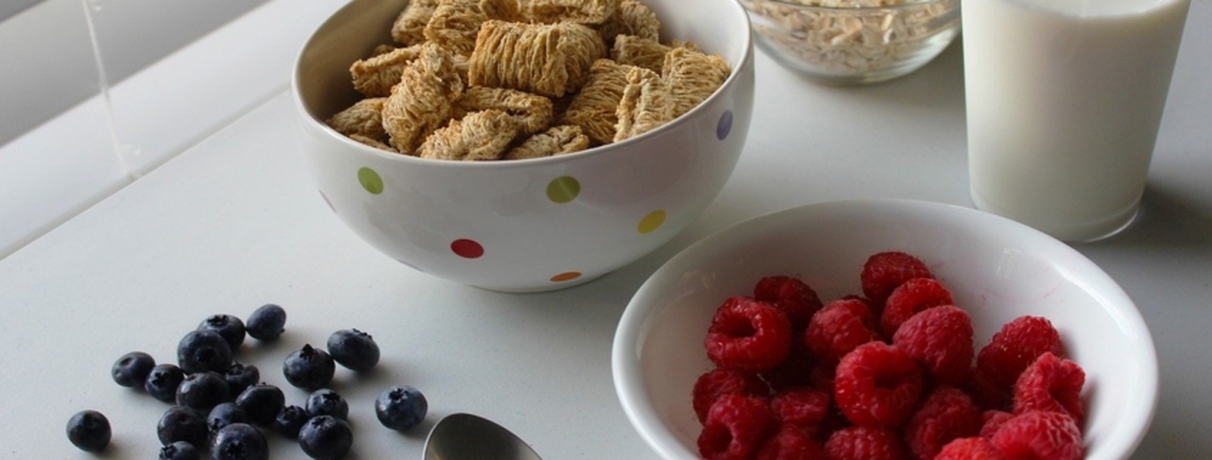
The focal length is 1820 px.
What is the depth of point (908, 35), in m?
0.526
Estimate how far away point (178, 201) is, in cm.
53.7
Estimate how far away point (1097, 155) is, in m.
0.454
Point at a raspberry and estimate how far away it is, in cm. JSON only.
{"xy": [747, 336], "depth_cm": 42.1}
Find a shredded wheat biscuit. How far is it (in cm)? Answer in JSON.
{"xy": [422, 98], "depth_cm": 44.9}
